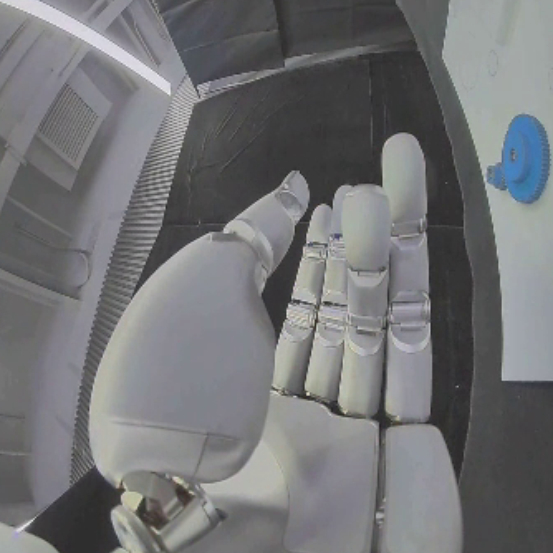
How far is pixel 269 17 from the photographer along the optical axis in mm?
898

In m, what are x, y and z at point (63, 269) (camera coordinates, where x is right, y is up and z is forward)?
(-1.762, 0.030, 1.350)

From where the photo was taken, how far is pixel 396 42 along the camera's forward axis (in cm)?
86.3

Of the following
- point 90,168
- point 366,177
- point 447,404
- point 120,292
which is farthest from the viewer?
point 90,168

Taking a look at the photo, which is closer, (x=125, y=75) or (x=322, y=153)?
(x=322, y=153)

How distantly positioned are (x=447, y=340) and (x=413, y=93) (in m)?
0.862

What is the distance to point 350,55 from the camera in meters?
0.993

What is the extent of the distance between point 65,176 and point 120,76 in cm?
107.8

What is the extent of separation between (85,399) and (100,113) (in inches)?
78.05

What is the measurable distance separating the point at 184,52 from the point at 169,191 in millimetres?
752

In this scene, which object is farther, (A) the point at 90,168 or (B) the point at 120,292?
(A) the point at 90,168

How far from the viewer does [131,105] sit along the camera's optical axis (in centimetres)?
175.9

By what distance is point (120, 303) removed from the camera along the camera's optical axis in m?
1.123

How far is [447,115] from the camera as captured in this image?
0.846 feet

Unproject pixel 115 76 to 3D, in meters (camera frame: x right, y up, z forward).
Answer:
(-1.650, 1.654, 1.582)

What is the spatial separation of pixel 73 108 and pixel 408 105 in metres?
2.444

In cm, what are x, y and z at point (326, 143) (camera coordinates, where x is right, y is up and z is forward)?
(22.4, 46.1, 89.8)

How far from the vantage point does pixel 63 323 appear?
4.018 feet

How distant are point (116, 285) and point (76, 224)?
831mm

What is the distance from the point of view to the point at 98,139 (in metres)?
1.519

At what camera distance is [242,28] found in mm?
963

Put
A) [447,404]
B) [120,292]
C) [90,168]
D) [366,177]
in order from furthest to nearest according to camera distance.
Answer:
[90,168], [120,292], [366,177], [447,404]
